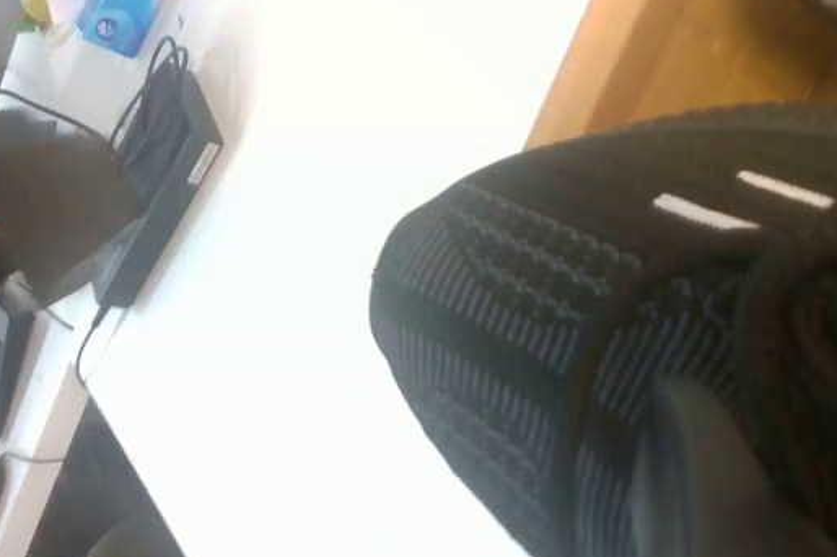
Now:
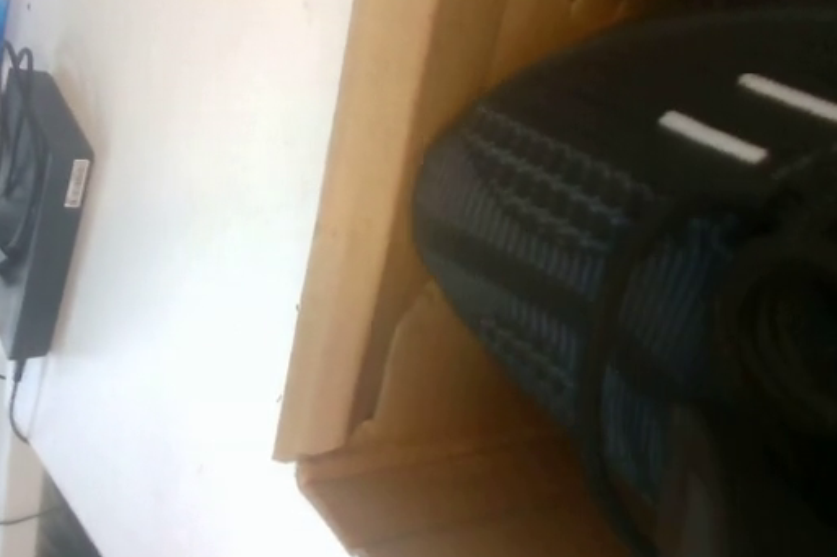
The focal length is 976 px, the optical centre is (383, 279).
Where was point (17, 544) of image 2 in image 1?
[36, 484]
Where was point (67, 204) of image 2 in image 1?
[190, 179]
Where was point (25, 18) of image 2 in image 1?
[172, 28]
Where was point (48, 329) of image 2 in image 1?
[138, 284]
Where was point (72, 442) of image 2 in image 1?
[136, 385]
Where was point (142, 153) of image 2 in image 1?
[275, 147]
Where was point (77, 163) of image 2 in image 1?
[208, 146]
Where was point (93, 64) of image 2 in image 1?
[241, 70]
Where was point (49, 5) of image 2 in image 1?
[206, 18]
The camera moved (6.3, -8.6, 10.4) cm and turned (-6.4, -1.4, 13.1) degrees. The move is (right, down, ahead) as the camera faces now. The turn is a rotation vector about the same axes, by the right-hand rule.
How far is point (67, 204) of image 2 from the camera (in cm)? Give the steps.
Match in image 1: (190, 179)
Lens distortion: small
Without the rotation = (190, 179) rotated by (6.4, 1.4, -13.1) degrees = (181, 113)
Shift in x = 181 - 67 = 114 px
Pixels from centre = 181 - 383 = -202 px
Depth = (focal length × move right - pixels from centre × move ahead) / shift = (976 × 6.3 - (-202) × 10.4) / 114 = (6148.8 - (-2100.8)) / 114 = 8249.6 / 114 = 72.4 cm
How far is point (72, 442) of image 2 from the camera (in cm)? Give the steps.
Match in image 1: (136, 385)
Lens distortion: small
Without the rotation = (136, 385) rotated by (6.4, 1.4, -13.1) degrees = (181, 326)
Shift in y = 326 - 442 = -116 px
Pixels from centre = 326 - 279 = 47 px
Depth = (focal length × move down - pixels from centre × move ahead) / shift = (976 × (-8.6) - 47 × 10.4) / (-116) = (-8393.6 - 488.8) / (-116) = -8882.4 / (-116) = 76.6 cm
